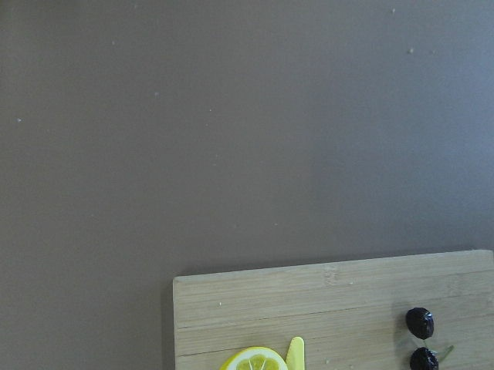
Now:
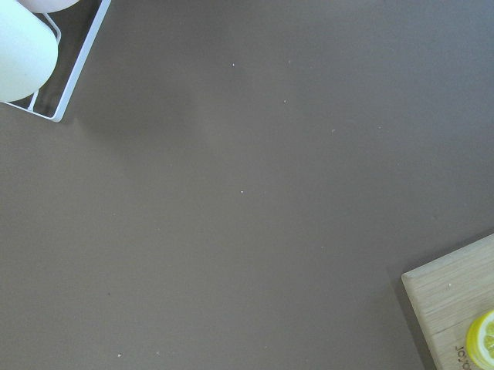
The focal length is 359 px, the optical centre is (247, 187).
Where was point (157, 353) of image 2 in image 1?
out of view
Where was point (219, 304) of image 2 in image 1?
out of view
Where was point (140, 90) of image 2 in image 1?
out of view
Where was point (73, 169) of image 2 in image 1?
out of view
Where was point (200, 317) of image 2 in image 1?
out of view
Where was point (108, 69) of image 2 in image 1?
out of view
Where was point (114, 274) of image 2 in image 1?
out of view
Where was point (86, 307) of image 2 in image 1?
out of view
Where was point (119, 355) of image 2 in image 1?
out of view
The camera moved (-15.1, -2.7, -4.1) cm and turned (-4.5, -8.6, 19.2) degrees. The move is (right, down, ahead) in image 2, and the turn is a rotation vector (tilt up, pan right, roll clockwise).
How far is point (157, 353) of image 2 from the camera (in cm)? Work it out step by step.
Same point in image 1: out of view, so can't triangulate
Depth by eye ≈ 35.7 cm
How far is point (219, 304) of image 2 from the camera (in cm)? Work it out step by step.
Same point in image 1: out of view, so can't triangulate
Depth by eye ≈ 36.3 cm
